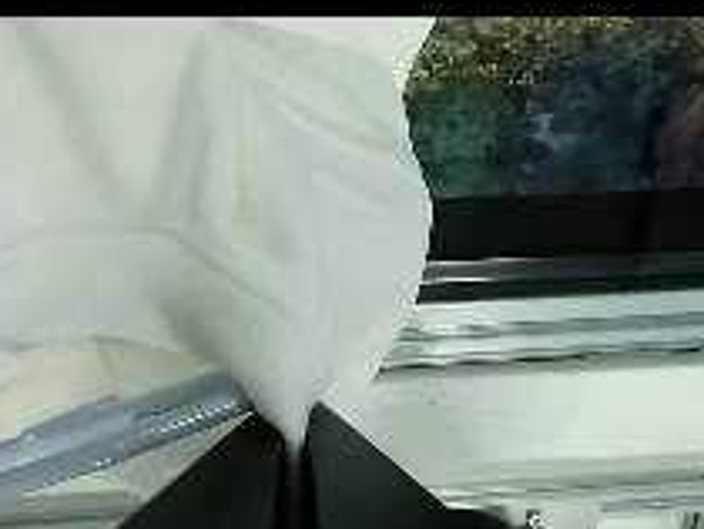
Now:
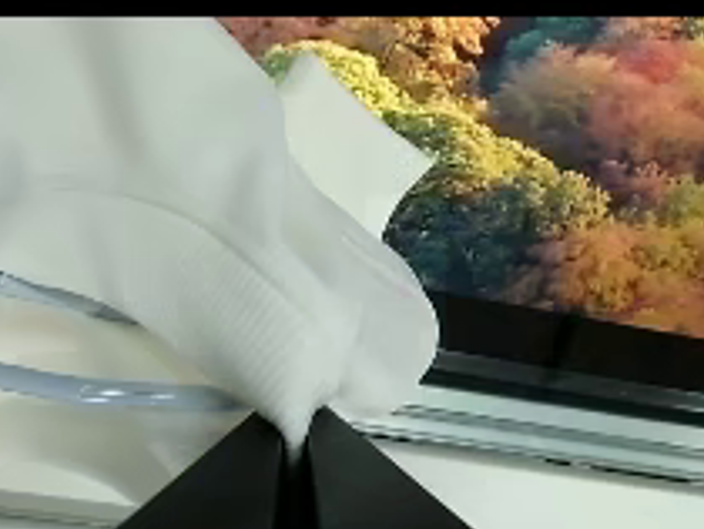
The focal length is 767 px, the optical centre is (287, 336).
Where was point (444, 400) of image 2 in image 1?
[519, 311]
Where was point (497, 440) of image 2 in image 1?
[587, 343]
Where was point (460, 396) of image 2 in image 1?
[537, 304]
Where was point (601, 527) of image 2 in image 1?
out of view
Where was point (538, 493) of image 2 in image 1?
[643, 391]
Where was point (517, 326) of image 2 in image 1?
[589, 214]
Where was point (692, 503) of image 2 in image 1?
out of view
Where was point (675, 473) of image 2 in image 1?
out of view
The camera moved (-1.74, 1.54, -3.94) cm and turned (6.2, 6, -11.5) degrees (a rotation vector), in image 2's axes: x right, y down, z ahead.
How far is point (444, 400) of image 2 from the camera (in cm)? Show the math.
In image 1: (519, 311)
Lens distortion: small
With the camera's turn undone = (519, 311) rotated by (-6.2, -6, 11.5) degrees = (427, 431)
Shift in y = 431 - 400 = 31 px
Pixels from centre = 431 - 336 = 95 px
Depth = (focal length · move down - pixels from centre · move ahead) / shift = (767 · 1.54 - 95 · (-3.94)) / 31 = (1181.18 - (-374.3)) / 31 = 1555.48 / 31 = 50.2 cm
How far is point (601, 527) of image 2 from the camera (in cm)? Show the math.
In image 1: out of view, so can't triangulate
Estimated depth ≈ 53.1 cm
